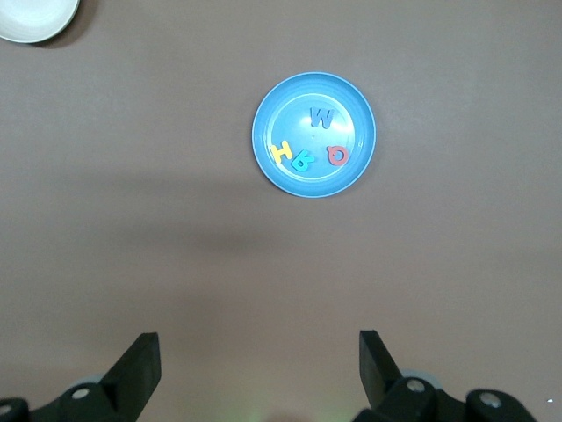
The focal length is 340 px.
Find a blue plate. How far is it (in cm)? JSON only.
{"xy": [313, 132], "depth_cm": 56.2}
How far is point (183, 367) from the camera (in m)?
0.668
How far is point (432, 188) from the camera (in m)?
0.575
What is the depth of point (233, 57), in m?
0.550
